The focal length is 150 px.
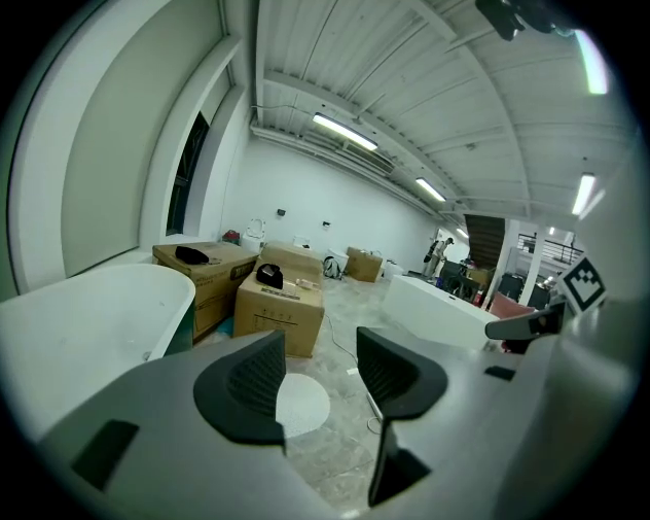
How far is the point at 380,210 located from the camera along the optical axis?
13.749ft

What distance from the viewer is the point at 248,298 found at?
2.776ft

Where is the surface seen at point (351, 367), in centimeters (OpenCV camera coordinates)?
(19.8, 80.7, 102.6)

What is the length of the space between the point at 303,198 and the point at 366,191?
5.709 ft

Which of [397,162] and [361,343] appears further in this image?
[397,162]

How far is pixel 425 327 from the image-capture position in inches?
61.77

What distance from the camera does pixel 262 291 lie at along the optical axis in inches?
34.96

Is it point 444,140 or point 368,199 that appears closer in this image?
point 444,140

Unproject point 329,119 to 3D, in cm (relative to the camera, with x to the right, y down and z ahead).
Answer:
(7.5, -212.1, 185.7)

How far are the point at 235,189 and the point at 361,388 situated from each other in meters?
3.715

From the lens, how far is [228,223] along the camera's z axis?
9.694ft

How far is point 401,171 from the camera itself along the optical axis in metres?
3.254

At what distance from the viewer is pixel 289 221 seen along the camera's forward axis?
3446 mm

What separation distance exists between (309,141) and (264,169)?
1113 millimetres

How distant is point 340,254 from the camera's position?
3415 millimetres

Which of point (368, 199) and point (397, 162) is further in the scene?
point (368, 199)

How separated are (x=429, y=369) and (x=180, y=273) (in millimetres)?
980
